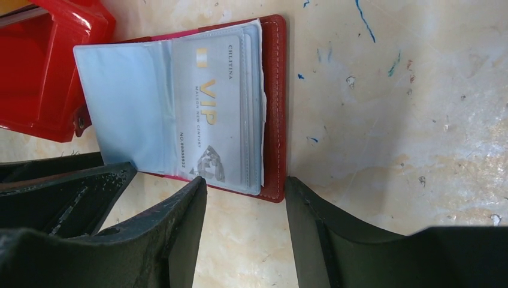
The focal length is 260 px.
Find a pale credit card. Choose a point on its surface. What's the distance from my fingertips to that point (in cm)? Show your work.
Where the fingertips would meet: at (247, 181), depth ≈ 14.9 cm
Pale credit card: at (205, 57), depth ≈ 15.1 cm
Ahead = object depth − fingertip depth = 15.1 − 14.9 = 0.2 cm
Right of the fingertips ≈ -2.4 cm
Down from the fingertips ≈ -7.2 cm
Total distance = √(ahead² + right² + down²) = √(0.2² + (-2.4)² + (-7.2)²) = 7.6 cm
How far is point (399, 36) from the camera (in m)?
0.11
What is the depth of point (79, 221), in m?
0.17
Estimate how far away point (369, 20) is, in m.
0.12
